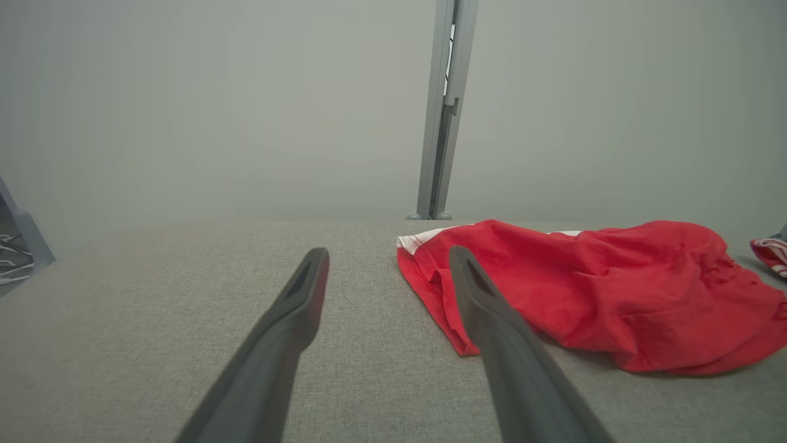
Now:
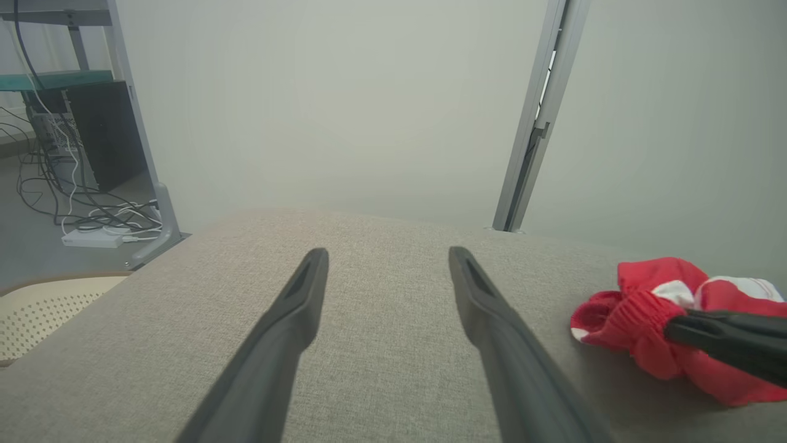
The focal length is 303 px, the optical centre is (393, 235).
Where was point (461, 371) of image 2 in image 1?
[347, 427]
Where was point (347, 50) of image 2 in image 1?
[220, 28]
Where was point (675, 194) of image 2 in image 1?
[585, 161]
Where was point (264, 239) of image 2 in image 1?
[112, 275]
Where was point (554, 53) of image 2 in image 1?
[454, 25]
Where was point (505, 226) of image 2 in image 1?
[430, 212]
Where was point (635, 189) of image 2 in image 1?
[548, 160]
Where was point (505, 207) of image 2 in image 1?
[426, 192]
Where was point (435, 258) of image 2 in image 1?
[332, 269]
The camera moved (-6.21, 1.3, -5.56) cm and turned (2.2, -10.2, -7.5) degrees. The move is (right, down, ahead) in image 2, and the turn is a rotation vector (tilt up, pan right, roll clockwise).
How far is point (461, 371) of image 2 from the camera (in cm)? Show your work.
In image 1: (347, 427)
Lens distortion: small
Without the rotation = (347, 427) rotated by (-2.2, 10.2, 7.5) degrees = (375, 436)
Shift in x = 375 − 461 = -86 px
Pixels from centre = 375 − 393 = -18 px
Depth = (focal length × move right − pixels from centre × move ahead) ÷ shift = (303 × (-6.21) − (-18) × (-5.56)) ÷ (-86) = (-1881.63 − 100.08) ÷ (-86) = -1981.71 ÷ (-86) = 23.0 cm
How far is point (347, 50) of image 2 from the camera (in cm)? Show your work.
In image 1: (220, 28)
Lens distortion: too large to triangulate
Depth ≈ 62.7 cm
